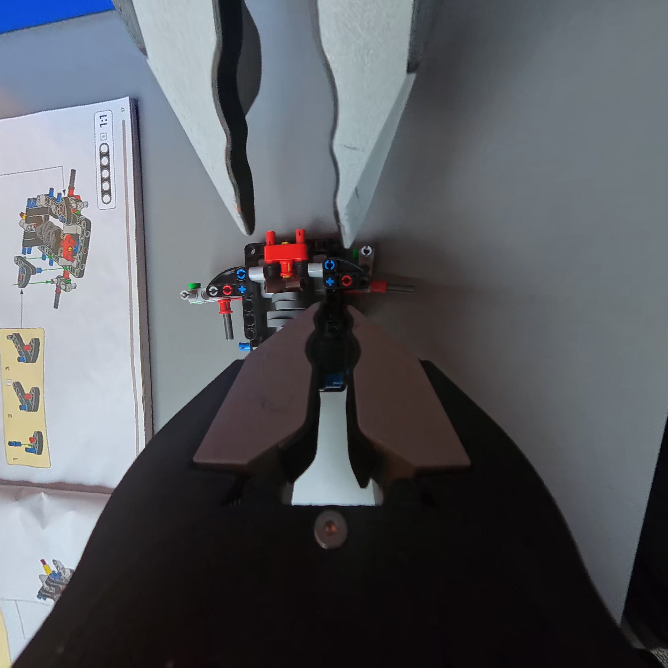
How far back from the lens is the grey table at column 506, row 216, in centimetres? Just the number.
15.0

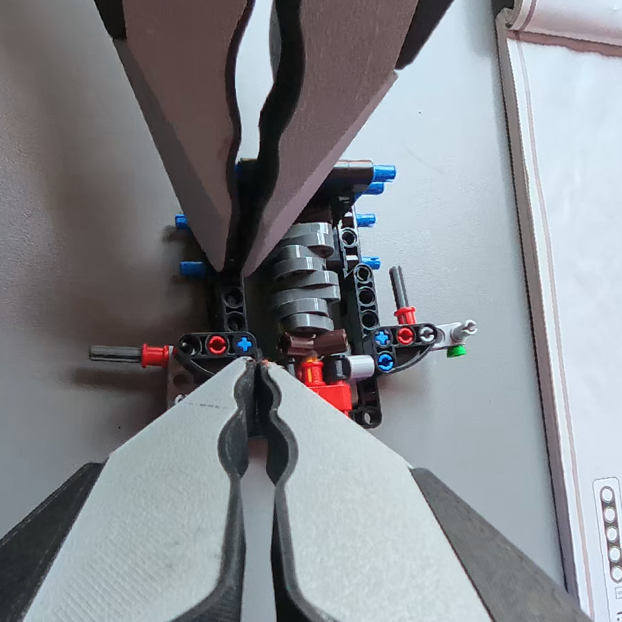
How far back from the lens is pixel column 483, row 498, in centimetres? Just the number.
20.6

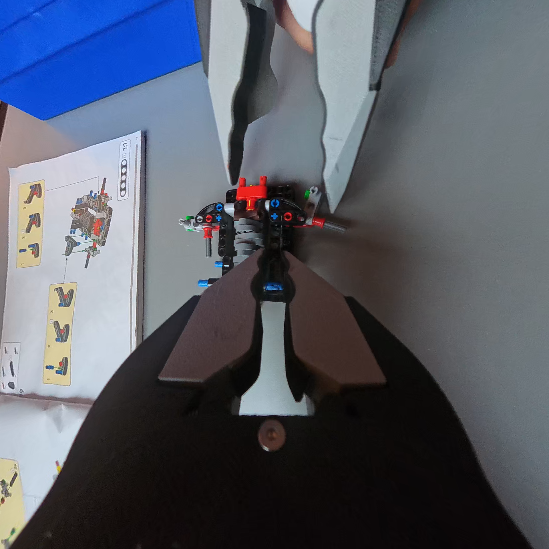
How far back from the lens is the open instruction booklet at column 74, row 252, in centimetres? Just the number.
24.1

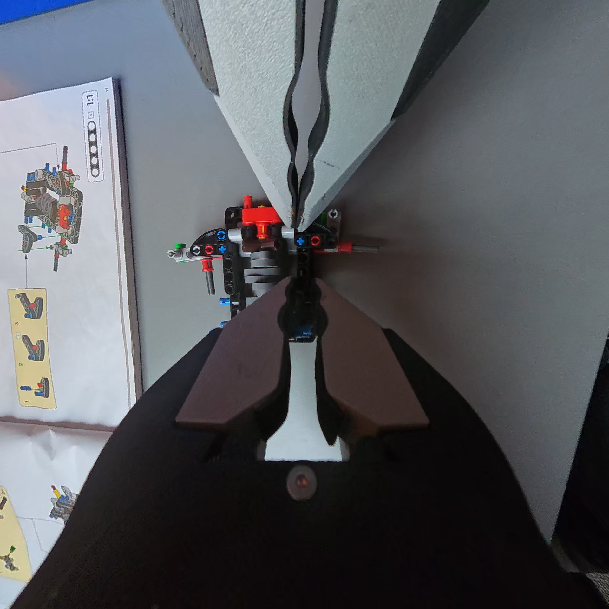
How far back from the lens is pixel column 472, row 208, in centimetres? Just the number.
14.8

